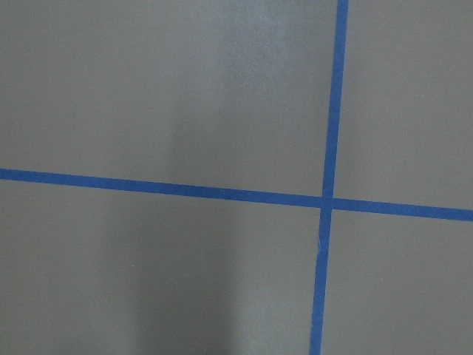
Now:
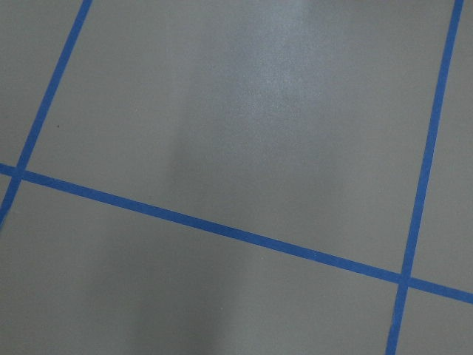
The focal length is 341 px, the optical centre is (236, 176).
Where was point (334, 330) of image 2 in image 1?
[256, 268]
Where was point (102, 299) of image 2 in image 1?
[12, 277]
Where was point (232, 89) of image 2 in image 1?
[105, 29]
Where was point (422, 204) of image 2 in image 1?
[337, 116]
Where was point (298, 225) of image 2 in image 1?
[202, 165]
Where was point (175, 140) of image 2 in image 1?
[53, 98]
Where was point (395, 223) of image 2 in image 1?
[308, 143]
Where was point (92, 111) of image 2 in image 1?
out of view
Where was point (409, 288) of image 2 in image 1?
[333, 210]
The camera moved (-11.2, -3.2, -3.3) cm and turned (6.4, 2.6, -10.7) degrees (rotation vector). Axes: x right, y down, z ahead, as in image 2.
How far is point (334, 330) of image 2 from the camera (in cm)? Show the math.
Match in image 1: (256, 268)
Lens distortion: small
Without the rotation = (256, 268) rotated by (-6.4, -2.6, 10.7) degrees = (219, 311)
Parallax in x = 219 - 334 = -115 px
Pixels from centre = 219 - 236 = -17 px
Depth = (focal length * move right - pixels from centre * move ahead) / parallax = (341 * (-11.2) - (-17) * (-3.3)) / (-115) = (-3819.2 - 56.1) / (-115) = -3875.3 / (-115) = 33.7 cm
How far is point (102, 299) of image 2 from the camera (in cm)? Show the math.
Match in image 1: (12, 277)
Lens distortion: small
Without the rotation = (12, 277) rotated by (-6.4, -2.6, 10.7) degrees = (-39, 275)
Parallax in x = -39 - 102 = -141 px
Pixels from centre = -39 - 236 = -275 px
Depth = (focal length * move right - pixels from centre * move ahead) / parallax = (341 * (-11.2) - (-275) * (-3.3)) / (-141) = (-3819.2 - 907.5) / (-141) = -4726.7 / (-141) = 33.5 cm
